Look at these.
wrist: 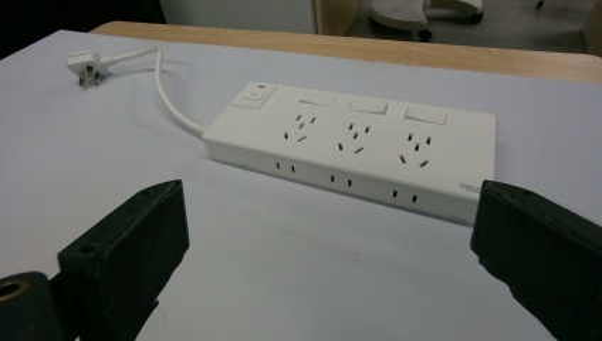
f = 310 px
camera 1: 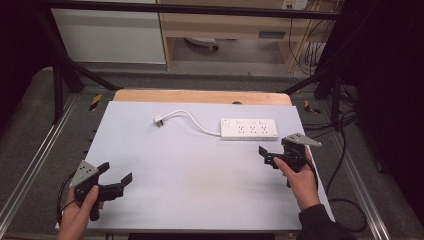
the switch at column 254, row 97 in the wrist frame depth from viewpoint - 27.7 cm
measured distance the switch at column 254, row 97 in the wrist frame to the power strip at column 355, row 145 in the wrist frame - 10.8 cm
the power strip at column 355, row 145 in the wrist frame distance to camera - 22.2 cm
